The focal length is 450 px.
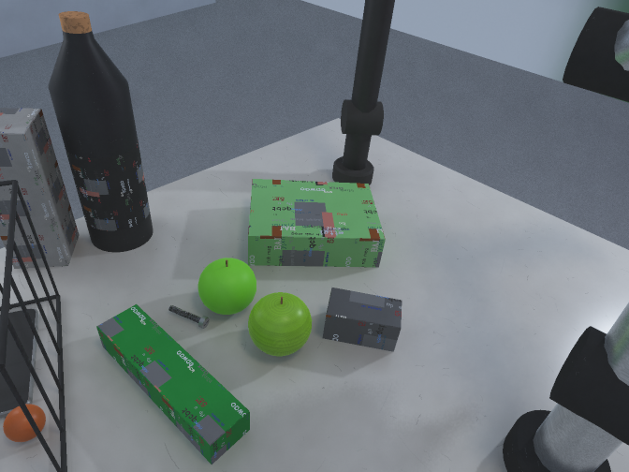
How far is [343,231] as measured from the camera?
665mm

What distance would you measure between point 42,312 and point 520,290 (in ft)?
2.070

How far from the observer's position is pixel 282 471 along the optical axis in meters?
0.446

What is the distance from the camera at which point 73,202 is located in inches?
81.65

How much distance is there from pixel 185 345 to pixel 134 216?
8.36 inches

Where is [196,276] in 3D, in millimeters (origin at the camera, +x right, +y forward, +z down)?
(-167, 647, 58)

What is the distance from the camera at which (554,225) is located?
2.725 ft

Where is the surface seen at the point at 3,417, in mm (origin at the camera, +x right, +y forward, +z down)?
(-312, 467, 182)

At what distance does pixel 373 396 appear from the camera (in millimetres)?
518

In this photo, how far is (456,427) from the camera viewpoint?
496mm

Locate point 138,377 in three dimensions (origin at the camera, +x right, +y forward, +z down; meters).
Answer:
(-0.188, 0.493, 0.152)

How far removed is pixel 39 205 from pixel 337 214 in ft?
1.300

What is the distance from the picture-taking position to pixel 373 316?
21.77 inches

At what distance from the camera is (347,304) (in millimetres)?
564

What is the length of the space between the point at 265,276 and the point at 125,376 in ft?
0.732

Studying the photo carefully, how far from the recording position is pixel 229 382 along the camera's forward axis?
20.42 inches

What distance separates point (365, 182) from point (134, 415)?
55.6 cm
